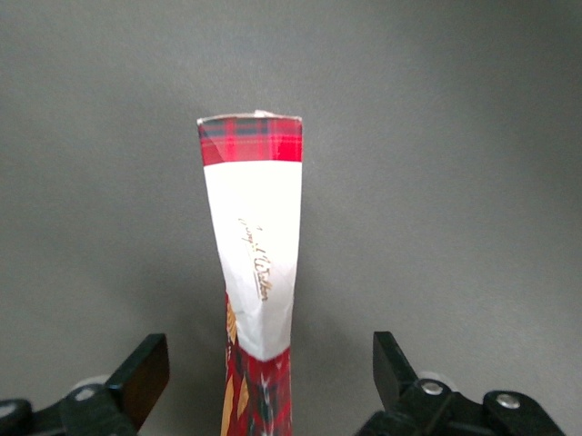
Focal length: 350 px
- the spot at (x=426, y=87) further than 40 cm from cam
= No.
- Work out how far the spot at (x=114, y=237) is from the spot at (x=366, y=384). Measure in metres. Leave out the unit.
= 0.202
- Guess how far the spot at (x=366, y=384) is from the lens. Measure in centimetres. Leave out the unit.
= 24.9
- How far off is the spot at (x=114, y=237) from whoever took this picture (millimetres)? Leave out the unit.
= 235
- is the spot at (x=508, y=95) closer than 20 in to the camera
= Yes.
